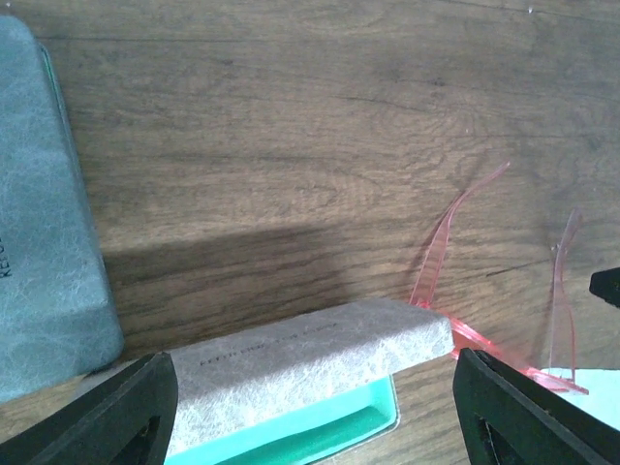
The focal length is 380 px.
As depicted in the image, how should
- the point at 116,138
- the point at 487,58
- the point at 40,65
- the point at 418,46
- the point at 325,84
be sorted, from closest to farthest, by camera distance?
1. the point at 40,65
2. the point at 116,138
3. the point at 325,84
4. the point at 418,46
5. the point at 487,58

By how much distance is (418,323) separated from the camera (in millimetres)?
169

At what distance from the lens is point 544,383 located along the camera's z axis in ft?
1.01

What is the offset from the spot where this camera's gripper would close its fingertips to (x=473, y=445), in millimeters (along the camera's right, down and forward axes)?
(35, 12, -10)

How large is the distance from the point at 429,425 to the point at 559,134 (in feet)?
0.94

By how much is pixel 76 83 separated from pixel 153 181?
65mm

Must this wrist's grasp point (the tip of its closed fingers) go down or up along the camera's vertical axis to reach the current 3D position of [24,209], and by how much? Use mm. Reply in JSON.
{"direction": "up", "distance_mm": 46}

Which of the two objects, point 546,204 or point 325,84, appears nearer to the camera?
point 325,84

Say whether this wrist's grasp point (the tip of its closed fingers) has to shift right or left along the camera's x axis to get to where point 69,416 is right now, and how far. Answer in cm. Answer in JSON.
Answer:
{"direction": "left", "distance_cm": 4.1}

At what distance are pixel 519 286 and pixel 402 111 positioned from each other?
0.561 ft

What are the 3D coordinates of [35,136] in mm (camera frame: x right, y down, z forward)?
(-121, -43, 162)

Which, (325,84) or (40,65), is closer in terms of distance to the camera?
(40,65)

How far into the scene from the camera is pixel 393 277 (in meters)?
0.26

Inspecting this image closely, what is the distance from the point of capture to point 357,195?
26.1cm

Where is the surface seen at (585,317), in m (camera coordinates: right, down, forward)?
(0.243, 0.073, 0.336)

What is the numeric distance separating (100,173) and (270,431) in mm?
172

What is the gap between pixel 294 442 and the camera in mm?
218

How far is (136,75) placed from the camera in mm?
215

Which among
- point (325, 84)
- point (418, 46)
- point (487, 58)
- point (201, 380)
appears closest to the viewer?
point (201, 380)

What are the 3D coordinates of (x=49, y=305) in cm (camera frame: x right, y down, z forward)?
(-11.1, 2.9, 15.7)

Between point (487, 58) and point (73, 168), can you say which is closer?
point (73, 168)

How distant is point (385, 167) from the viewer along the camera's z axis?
0.894 feet

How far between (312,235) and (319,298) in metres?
0.04

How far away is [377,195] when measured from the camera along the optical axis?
0.27 meters

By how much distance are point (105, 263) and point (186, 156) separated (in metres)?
0.07

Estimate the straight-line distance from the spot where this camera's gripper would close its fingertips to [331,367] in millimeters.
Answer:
56

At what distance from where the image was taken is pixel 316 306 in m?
0.24
